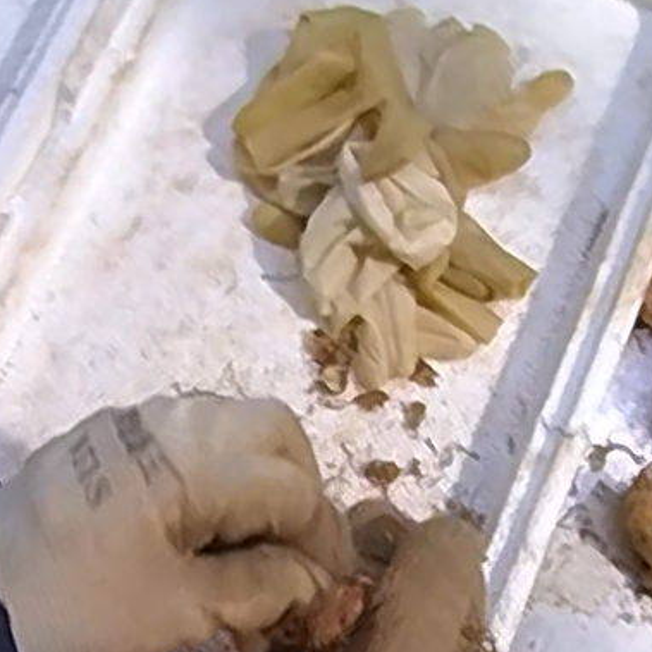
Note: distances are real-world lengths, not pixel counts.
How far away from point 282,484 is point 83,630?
0.073m

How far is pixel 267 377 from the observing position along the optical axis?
0.515 m

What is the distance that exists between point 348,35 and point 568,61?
0.121 meters

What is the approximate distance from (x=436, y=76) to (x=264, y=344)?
0.160 meters

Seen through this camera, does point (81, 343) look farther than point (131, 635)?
Yes

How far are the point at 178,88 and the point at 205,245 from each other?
8.9cm

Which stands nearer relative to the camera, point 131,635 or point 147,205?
point 131,635

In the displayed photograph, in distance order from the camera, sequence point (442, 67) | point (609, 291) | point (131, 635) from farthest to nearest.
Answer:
point (442, 67)
point (609, 291)
point (131, 635)

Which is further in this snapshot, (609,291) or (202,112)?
(202,112)

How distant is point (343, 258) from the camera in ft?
1.663

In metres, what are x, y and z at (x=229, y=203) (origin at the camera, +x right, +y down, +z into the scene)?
(-0.049, -0.061, 0.545)

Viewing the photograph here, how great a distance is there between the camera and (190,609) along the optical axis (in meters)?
0.309

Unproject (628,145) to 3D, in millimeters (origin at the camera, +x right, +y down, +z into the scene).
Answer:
(155, -91, 551)

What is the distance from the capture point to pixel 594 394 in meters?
0.472

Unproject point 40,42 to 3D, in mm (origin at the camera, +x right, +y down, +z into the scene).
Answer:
(-142, -139, 543)

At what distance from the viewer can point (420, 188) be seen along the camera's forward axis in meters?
0.502

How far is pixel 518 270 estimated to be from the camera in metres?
0.509

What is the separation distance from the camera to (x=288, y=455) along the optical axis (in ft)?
1.087

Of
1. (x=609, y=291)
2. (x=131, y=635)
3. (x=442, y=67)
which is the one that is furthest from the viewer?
(x=442, y=67)

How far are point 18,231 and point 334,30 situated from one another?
0.599ft

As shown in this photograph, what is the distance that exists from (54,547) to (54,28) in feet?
1.076

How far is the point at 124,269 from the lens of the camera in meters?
0.539

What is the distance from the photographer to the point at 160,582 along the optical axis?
0.305 m
